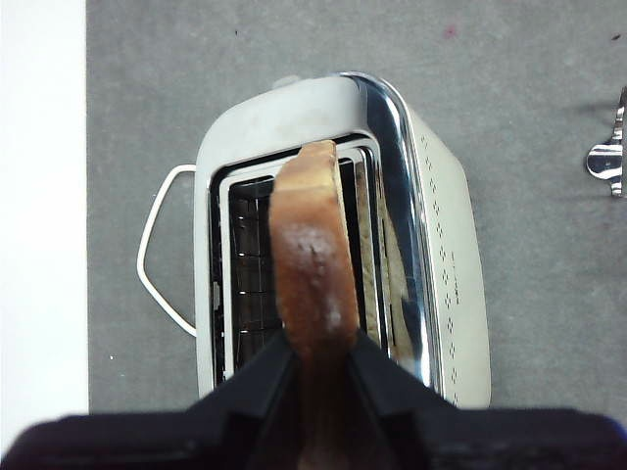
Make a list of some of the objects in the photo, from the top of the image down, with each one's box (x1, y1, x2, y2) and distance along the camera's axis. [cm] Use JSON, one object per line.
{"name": "white toaster", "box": [137, 72, 491, 407], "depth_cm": 22.4}
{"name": "shiny metal clip", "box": [586, 86, 627, 198], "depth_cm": 34.2}

